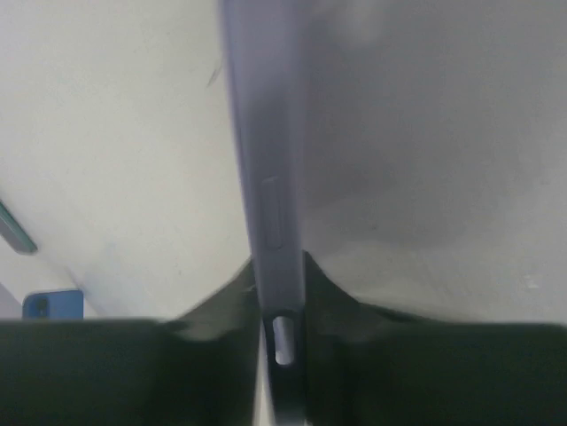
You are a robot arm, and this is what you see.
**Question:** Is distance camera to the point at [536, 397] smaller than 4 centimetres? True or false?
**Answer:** true

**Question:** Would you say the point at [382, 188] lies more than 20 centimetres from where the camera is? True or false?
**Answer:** false

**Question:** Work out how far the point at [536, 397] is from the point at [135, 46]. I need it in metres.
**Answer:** 0.183 metres

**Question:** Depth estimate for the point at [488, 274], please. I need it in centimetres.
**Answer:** 12.8 centimetres

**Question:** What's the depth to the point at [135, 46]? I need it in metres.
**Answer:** 0.158 metres

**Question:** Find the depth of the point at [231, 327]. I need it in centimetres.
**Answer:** 7.1 centimetres

